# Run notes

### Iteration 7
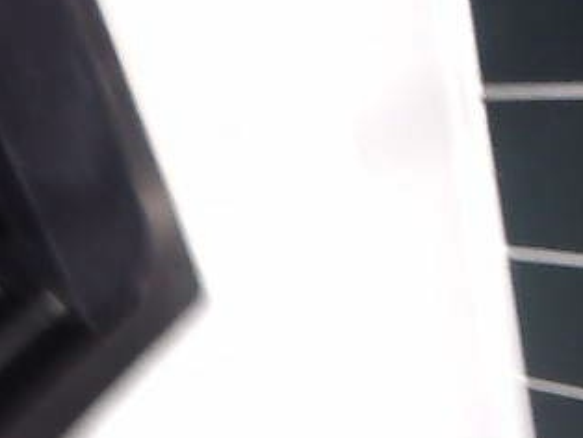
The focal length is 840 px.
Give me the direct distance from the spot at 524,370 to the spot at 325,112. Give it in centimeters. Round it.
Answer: ~16cm
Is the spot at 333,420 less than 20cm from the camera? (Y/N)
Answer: N

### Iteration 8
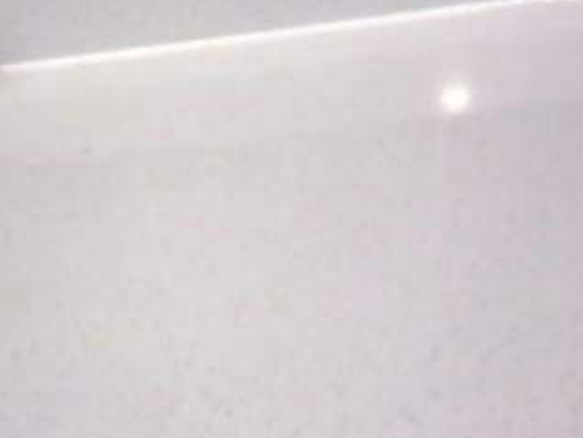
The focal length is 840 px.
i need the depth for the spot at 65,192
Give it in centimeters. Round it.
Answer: ~30cm
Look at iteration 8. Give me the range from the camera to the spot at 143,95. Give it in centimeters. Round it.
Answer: ~36cm
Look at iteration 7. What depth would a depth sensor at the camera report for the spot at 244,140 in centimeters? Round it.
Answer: ~31cm

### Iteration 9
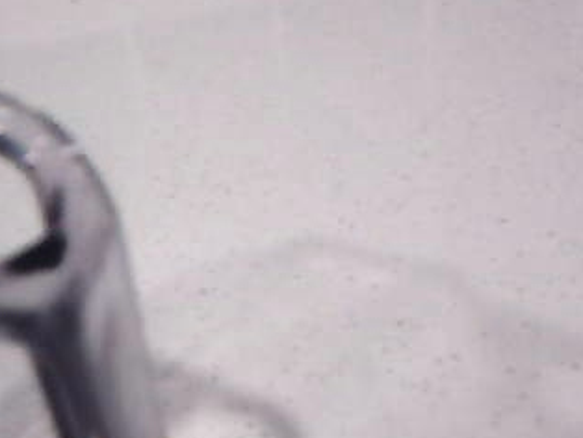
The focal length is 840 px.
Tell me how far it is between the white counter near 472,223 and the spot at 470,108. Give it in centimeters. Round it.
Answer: ~5cm

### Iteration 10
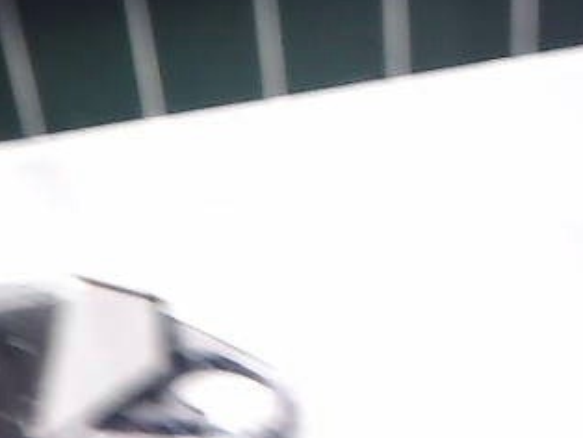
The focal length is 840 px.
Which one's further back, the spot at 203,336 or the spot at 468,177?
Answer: The spot at 468,177
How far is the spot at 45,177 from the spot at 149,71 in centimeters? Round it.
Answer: ~9cm
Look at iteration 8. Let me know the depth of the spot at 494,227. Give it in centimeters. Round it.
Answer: ~26cm
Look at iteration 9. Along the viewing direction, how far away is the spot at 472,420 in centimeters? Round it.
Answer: ~15cm
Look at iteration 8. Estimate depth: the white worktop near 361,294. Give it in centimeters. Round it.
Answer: ~24cm
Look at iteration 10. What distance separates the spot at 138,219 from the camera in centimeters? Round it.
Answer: ~53cm
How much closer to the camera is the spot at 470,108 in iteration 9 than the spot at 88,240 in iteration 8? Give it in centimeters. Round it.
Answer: 4cm
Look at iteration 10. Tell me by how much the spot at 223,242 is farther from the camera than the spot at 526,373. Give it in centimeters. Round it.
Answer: ~15cm
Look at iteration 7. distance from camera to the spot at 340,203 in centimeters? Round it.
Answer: ~37cm
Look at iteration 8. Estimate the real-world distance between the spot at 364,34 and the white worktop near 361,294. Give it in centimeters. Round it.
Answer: ~18cm
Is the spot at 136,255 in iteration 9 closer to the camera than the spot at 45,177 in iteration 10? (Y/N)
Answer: Y
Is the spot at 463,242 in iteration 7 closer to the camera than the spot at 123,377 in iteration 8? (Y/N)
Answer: N
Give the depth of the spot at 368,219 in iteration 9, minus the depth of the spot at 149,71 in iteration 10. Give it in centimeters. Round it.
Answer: -32cm
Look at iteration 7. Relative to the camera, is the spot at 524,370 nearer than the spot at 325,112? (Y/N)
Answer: N
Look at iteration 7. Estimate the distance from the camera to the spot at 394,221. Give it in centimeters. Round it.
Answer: ~38cm
